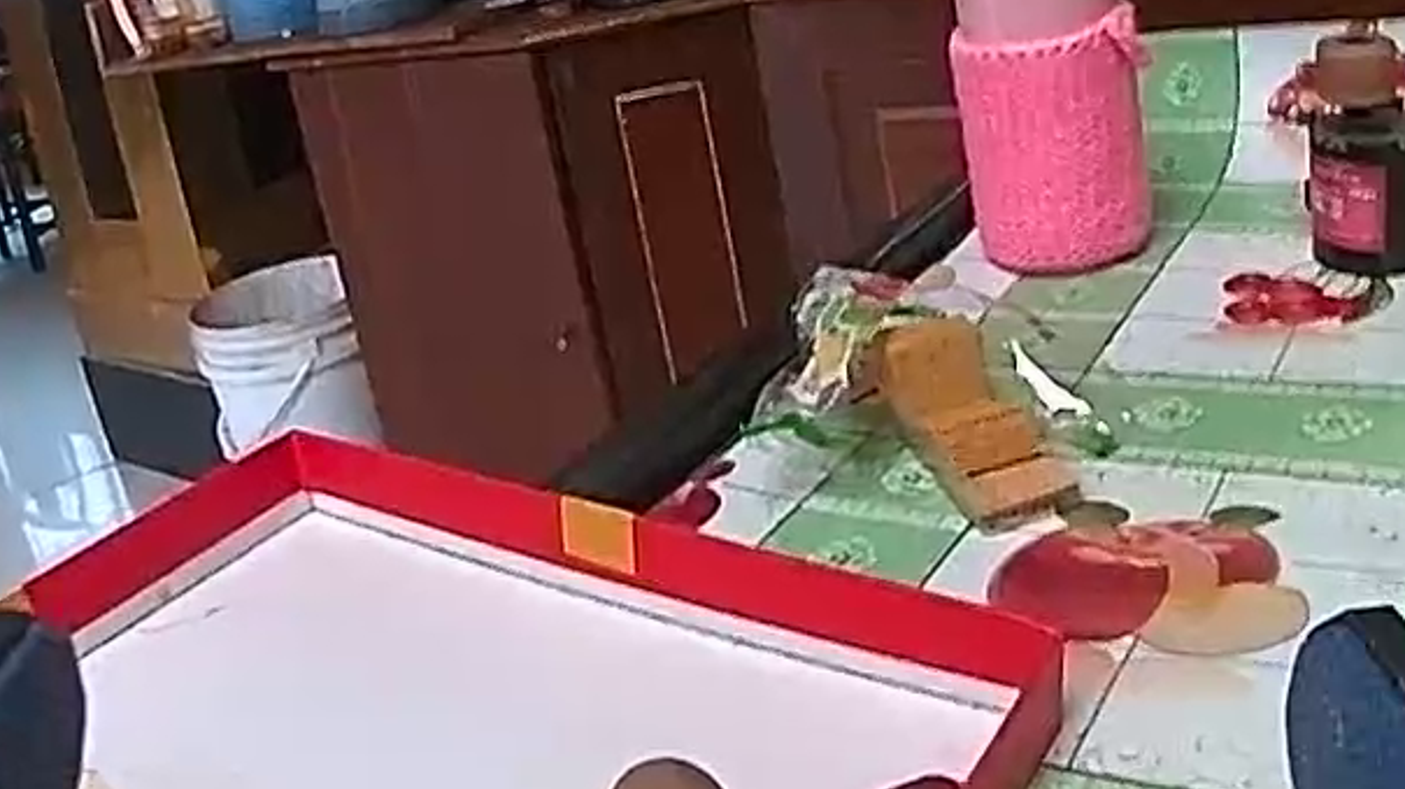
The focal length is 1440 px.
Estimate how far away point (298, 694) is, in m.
0.36
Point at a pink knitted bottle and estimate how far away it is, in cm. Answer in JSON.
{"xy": [1050, 115], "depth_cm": 55.8}
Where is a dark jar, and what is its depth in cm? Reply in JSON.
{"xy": [1373, 157], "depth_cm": 50.4}
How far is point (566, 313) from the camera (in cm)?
168.2
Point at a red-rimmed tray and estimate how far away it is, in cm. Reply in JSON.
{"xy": [405, 671], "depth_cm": 36.5}
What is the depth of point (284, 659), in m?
0.38
